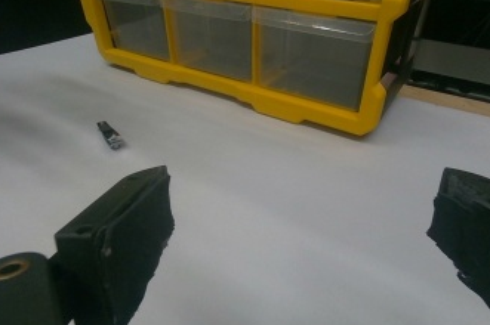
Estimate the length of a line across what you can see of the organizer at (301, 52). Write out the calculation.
Real span ≈ 38.9 cm
Edges: (108, 62), (409, 62)
Span in pixels = 409 - 108 = 301 px
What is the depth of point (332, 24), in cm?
26.7
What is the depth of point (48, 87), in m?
0.39
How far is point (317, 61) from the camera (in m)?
0.30
